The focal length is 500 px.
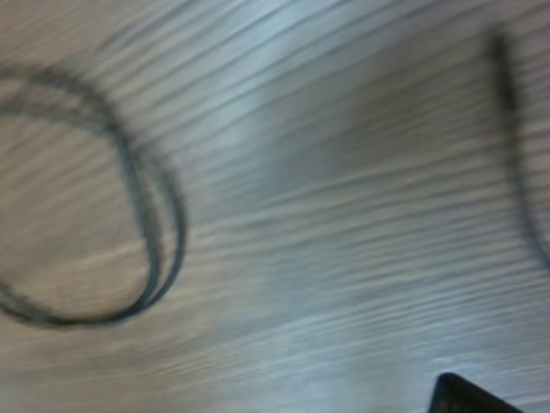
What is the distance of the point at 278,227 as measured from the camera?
295 mm

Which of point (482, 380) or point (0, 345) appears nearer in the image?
point (482, 380)

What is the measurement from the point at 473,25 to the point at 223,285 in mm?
196

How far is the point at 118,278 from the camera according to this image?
1.053 feet

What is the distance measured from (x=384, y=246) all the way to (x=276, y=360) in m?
0.10

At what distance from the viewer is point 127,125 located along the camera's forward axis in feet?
0.94

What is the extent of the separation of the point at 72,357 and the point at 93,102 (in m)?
0.19

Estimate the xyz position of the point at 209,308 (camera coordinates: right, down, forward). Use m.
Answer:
(-0.044, 0.067, 0.320)

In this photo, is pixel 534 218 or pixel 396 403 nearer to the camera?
pixel 534 218

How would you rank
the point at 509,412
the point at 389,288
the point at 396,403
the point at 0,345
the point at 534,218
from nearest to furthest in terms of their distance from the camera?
the point at 509,412
the point at 534,218
the point at 389,288
the point at 396,403
the point at 0,345

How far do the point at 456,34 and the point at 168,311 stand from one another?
232 mm

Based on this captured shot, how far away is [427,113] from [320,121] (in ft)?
0.17

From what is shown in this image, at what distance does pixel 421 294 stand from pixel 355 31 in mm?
152

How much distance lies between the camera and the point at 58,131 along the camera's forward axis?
0.29 m

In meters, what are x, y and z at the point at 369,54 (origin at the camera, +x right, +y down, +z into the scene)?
(0.046, -0.077, 0.258)

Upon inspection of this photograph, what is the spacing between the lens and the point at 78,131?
0.950ft

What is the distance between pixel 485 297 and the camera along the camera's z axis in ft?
0.97

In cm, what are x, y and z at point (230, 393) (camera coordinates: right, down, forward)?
(-3.1, 13.1, 34.1)

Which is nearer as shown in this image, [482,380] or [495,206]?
[495,206]

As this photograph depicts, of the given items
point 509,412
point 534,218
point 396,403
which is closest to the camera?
point 509,412

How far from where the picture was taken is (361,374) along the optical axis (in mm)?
322

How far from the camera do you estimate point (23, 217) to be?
31.4 centimetres

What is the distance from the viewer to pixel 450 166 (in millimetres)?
273
